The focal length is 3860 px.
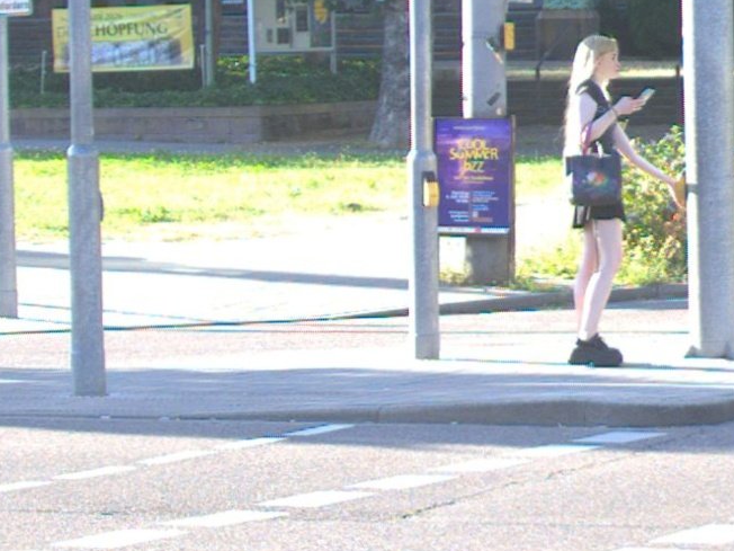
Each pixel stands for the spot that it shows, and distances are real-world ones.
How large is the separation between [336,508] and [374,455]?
2.22 meters

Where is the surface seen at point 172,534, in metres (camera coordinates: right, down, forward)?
(-0.66, 0.87, 13.22)

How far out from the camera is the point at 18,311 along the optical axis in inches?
1076

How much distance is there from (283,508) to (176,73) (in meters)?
48.6

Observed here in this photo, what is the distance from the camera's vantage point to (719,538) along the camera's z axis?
12.9 meters

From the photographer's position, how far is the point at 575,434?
17.0m

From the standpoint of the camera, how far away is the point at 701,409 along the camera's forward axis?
17.2m

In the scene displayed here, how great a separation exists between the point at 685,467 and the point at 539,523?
2.21 m

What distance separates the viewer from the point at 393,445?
54.2ft

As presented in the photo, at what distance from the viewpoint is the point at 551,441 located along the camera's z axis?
54.8 ft

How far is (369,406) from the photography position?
1813 centimetres

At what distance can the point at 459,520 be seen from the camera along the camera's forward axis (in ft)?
44.6

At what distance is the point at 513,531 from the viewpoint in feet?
43.2

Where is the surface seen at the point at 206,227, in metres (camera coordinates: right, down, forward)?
(-1.45, -0.43, 35.05)

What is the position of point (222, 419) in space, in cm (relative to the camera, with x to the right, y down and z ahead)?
(-67, 66, 1800)

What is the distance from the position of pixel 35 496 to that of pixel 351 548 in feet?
7.37
